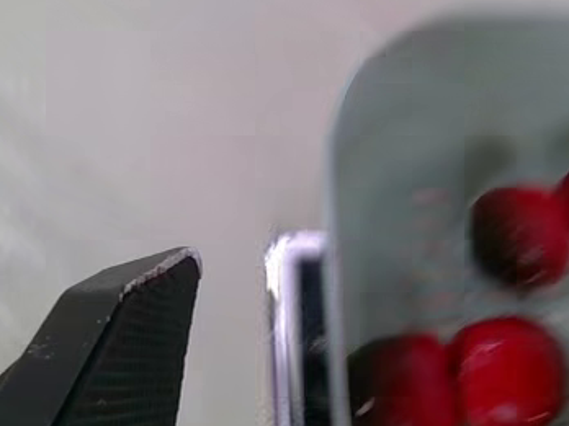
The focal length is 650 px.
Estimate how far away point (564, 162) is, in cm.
20.4
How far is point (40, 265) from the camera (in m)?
0.176
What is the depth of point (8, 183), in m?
0.184
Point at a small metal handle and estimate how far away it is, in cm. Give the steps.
Location: (296, 359)
Edge pixels: (270, 363), (327, 359)
Size in pixels = sqrt((327 - 270)^2 + (363 - 359)^2) = 57 px
Physical size ≈ 1.1 cm
Distance from the camera = focal length * physical size / size in pixels = 650 * 1.1 / 57 = 12.5 cm
